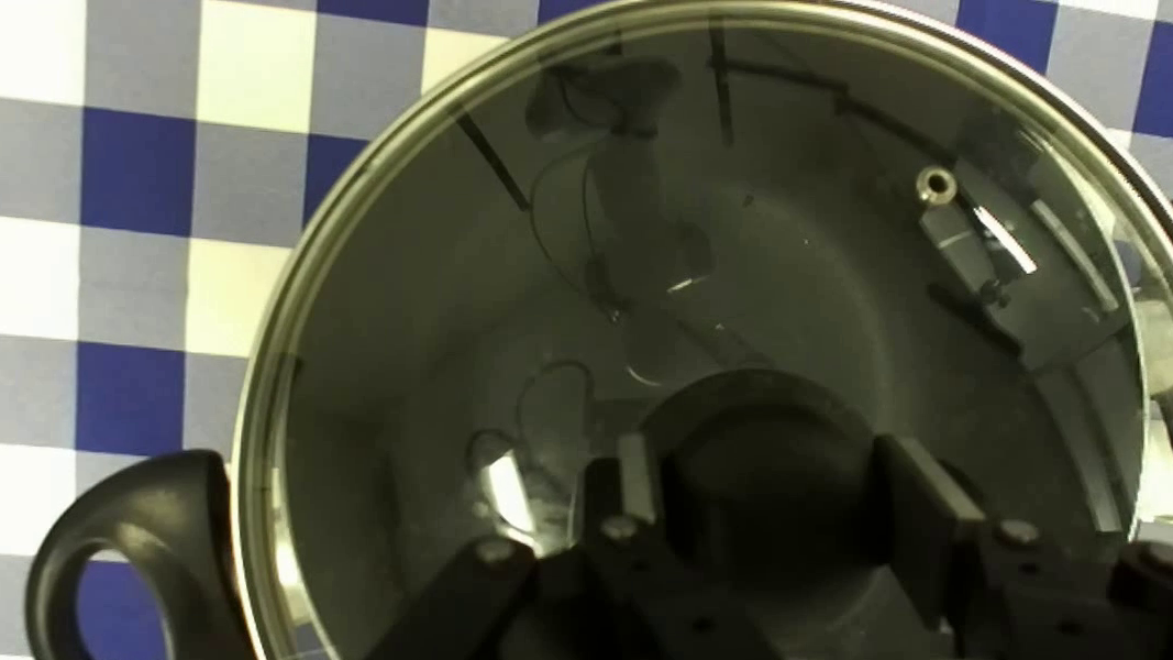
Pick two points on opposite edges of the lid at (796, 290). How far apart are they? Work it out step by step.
Actual size ≈ 22.7 cm
Opposite edges: (243, 411), (1168, 209)
Size in pixels = sqrt((1168 - 243)^2 + (411 - 209)^2) = 947 px
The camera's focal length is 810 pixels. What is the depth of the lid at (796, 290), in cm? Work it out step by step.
Depth = focal length * actual size / size in pixels = 810 * 22.7 / 947 = 19.4 cm
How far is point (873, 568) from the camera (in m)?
0.153
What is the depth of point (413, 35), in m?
0.302
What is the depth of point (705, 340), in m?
0.208
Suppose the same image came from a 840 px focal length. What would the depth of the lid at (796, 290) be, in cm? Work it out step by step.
Depth = focal length * actual size / size in pixels = 840 * 22.7 / 947 = 20.1 cm
